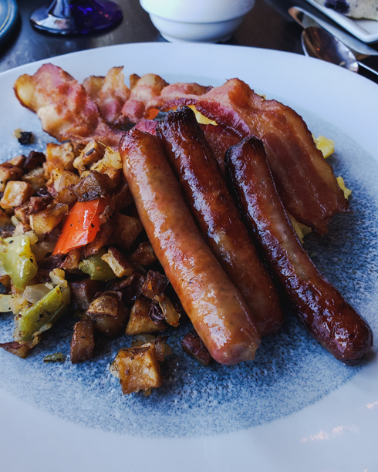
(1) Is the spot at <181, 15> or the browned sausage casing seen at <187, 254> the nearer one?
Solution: the browned sausage casing seen at <187, 254>
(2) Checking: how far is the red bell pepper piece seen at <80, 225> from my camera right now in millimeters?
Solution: 213 mm
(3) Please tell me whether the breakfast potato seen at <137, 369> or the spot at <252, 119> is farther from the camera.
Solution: the spot at <252, 119>
